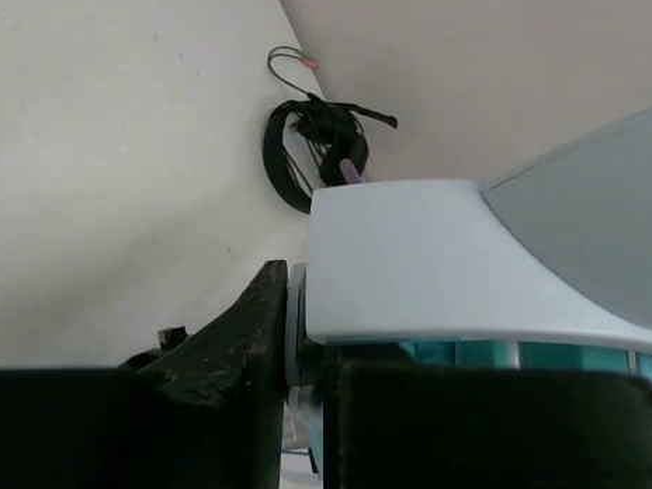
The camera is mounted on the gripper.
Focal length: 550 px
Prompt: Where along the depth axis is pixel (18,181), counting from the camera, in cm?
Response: The camera is 48.4 cm from pixel (18,181).

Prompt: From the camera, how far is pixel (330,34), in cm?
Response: 86.7 cm, roughly.

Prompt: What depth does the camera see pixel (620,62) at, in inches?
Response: Somewhere near 27.5 in.

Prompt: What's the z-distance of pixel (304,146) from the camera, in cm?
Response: Around 82.6 cm.

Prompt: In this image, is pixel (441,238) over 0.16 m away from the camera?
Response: No.

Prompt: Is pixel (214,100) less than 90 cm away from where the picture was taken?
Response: Yes.

